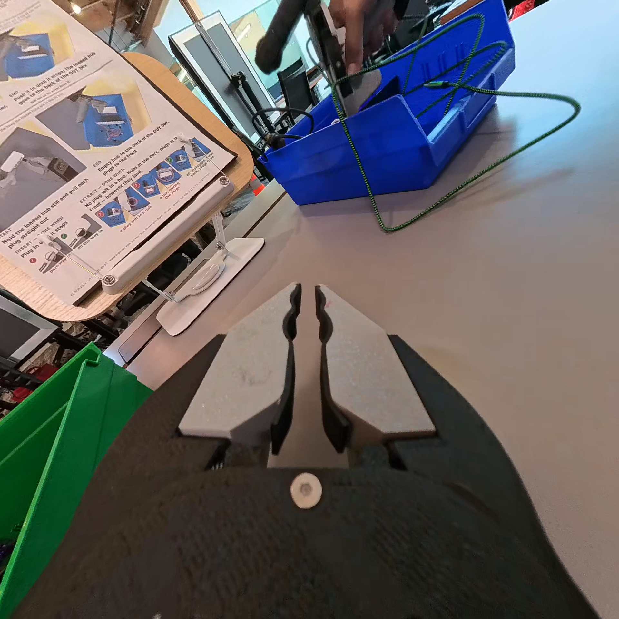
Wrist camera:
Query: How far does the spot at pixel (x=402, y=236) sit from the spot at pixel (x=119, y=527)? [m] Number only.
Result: 0.281
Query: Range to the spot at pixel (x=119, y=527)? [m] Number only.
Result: 0.045
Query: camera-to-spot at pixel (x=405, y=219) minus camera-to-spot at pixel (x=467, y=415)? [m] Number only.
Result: 0.217
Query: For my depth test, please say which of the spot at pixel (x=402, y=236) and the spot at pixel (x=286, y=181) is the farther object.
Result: spot at pixel (x=286, y=181)
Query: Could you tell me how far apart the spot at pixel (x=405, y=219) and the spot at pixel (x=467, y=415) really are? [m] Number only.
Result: 0.260
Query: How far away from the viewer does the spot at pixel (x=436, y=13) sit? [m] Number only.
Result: 1.479
